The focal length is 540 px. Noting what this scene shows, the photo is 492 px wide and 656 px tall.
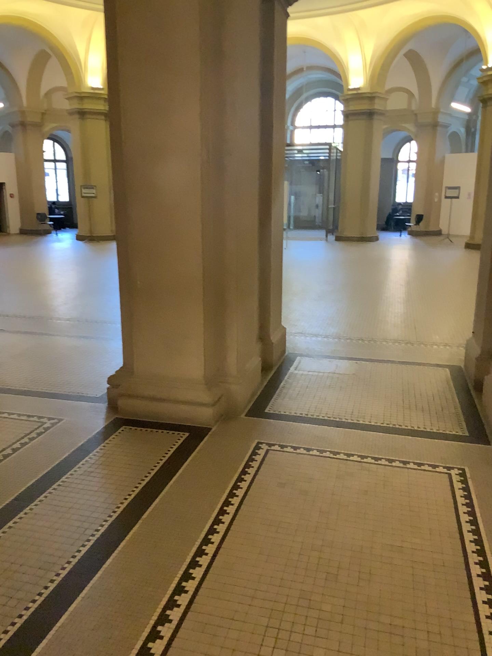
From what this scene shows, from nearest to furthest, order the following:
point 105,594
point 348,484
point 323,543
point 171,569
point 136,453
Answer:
point 105,594
point 171,569
point 323,543
point 348,484
point 136,453

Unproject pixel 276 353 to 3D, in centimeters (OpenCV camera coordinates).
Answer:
(27, 28, 461)

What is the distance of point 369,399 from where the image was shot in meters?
4.17

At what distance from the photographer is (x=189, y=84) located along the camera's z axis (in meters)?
3.35

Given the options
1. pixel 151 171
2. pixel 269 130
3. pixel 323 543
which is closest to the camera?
pixel 323 543

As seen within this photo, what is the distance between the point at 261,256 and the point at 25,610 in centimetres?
272

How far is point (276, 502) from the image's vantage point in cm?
277

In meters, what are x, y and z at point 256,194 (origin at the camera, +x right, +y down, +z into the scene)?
(0.08, -0.90, 3.91)

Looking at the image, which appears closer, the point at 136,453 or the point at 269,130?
the point at 136,453

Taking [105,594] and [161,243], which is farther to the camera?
[161,243]

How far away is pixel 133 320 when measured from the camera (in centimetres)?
377

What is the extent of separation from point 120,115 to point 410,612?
10.3ft

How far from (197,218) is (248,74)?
1054 mm

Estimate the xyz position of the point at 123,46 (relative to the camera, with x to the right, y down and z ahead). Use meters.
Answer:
(-0.76, -1.71, 3.40)

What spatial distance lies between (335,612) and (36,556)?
50.2 inches

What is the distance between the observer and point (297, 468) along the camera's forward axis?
10.2ft

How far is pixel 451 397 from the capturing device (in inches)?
164

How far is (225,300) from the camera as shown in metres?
3.90

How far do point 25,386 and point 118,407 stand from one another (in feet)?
3.52

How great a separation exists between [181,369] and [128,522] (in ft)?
4.42

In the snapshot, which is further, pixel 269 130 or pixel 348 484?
pixel 269 130

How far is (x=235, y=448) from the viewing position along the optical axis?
3.35 metres

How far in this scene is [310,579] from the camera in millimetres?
2205
